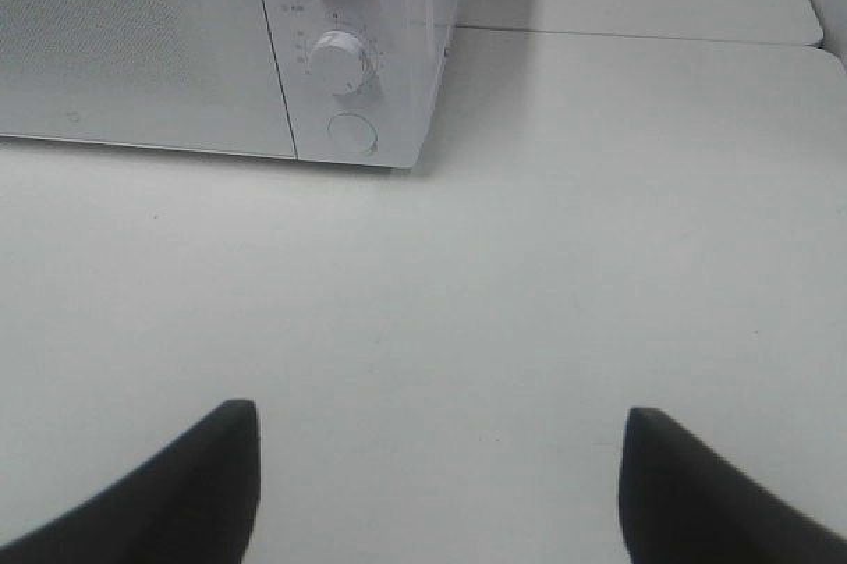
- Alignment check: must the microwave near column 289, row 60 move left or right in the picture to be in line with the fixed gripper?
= right
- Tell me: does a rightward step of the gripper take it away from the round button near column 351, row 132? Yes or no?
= yes
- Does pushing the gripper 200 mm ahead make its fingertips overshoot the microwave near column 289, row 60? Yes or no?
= no
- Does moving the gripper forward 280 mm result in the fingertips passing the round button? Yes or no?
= no
